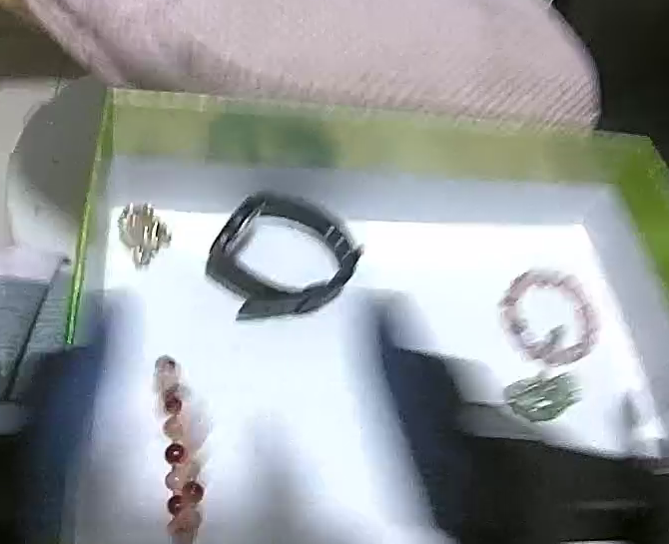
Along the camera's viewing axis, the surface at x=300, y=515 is 0.223 m out.
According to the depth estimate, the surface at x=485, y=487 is 0.078 m from the camera.
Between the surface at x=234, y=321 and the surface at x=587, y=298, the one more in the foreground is the surface at x=234, y=321.
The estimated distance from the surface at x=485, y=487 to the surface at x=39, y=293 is 0.210 m.
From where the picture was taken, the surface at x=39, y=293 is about 0.233 m away.
